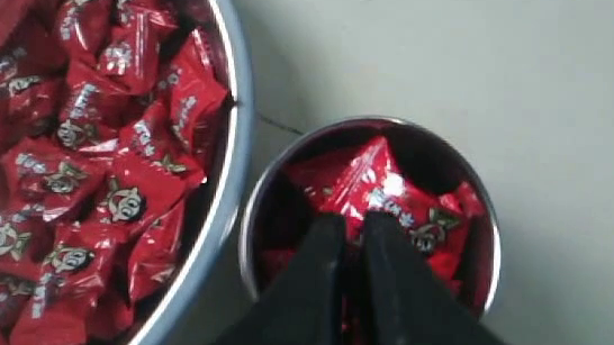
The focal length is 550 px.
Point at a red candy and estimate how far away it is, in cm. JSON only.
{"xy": [75, 268], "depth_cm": 18.3}
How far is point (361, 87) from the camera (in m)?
0.24
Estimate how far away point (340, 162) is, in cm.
14.6
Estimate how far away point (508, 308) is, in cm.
21.6
